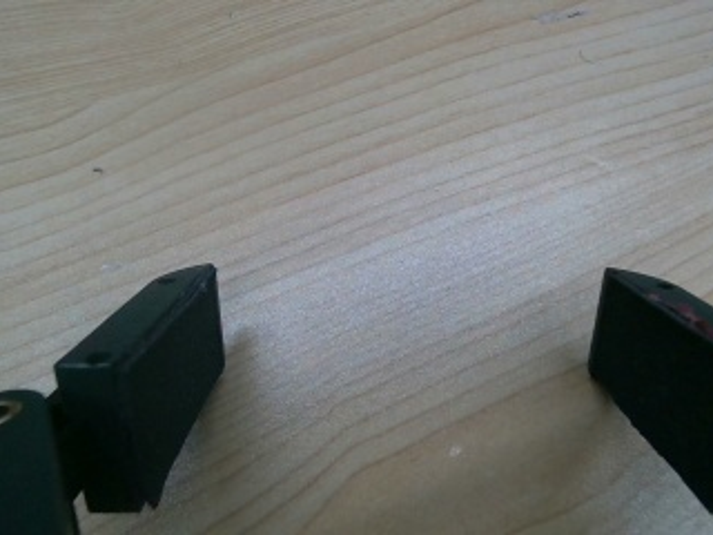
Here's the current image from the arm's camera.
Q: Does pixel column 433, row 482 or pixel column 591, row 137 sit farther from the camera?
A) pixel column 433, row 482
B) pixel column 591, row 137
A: B
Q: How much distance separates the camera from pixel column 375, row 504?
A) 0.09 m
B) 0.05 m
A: A
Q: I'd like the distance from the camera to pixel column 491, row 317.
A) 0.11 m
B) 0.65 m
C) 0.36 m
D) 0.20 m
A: A
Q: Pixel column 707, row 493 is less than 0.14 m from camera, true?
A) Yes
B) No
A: A
